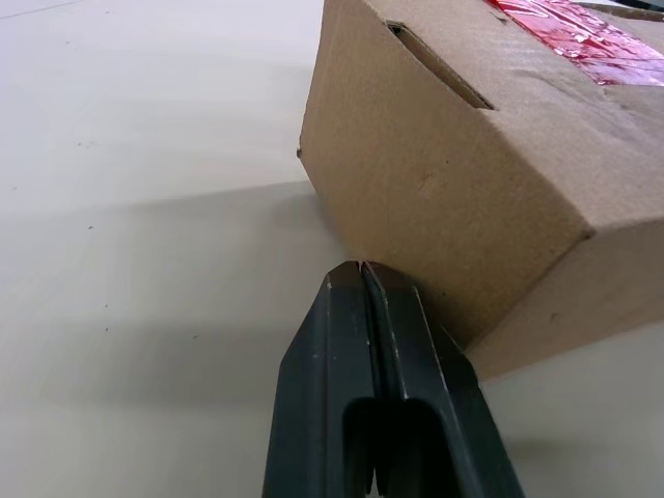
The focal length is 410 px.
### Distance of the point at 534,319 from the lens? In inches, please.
Somewhere near 2.9in.

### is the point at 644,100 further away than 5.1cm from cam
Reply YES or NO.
YES

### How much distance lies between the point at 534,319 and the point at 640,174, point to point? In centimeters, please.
Looks like 3.0cm.

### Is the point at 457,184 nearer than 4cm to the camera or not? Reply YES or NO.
NO

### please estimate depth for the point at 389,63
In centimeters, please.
Maybe 8.5cm.

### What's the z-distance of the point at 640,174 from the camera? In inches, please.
About 2.7in.

